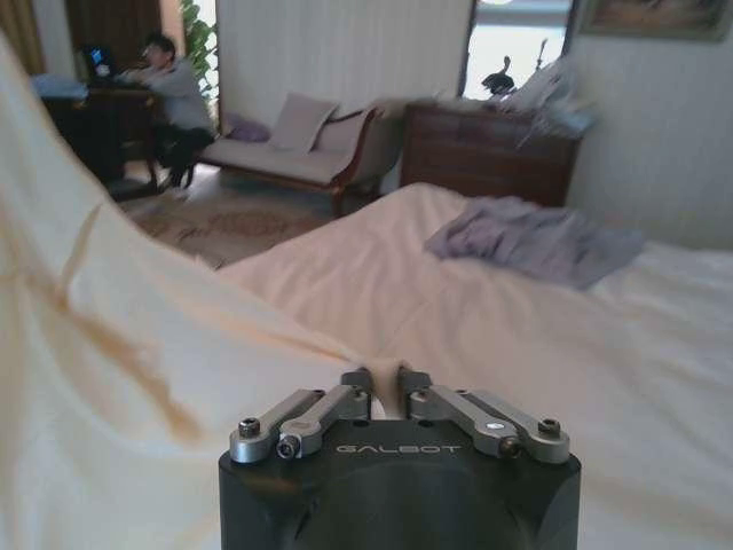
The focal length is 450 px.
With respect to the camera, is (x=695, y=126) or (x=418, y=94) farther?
(x=418, y=94)

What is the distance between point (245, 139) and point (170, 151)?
2.151 feet

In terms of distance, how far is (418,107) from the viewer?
3056 millimetres

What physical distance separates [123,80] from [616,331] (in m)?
3.585

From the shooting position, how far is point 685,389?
0.681 metres

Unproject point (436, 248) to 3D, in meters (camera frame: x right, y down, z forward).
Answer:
(0.190, -0.075, 1.123)

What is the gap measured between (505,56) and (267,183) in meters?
2.280

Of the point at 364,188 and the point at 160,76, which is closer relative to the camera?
the point at 160,76

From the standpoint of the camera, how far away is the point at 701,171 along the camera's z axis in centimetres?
286.6

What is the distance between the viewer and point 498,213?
1224 millimetres

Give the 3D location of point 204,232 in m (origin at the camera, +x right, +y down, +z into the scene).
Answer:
(-1.018, -0.301, 2.922)

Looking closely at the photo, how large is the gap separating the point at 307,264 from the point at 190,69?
3139 millimetres

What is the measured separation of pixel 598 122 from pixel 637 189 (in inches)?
21.09

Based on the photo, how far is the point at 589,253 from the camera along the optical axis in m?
1.147

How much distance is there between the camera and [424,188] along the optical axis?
1709mm

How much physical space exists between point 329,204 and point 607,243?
2730 mm

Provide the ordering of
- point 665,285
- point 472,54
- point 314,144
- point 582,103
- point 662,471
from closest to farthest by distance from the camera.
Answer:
1. point 662,471
2. point 665,285
3. point 582,103
4. point 472,54
5. point 314,144

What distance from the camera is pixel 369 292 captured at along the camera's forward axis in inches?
34.85

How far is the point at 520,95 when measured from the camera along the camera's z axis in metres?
2.866

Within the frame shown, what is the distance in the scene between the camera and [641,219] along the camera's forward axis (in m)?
3.104

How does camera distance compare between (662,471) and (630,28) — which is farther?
(630,28)

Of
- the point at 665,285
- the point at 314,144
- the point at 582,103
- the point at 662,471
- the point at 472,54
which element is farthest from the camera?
the point at 314,144

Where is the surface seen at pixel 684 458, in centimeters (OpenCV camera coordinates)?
(40.3, 22.5, 55.5)
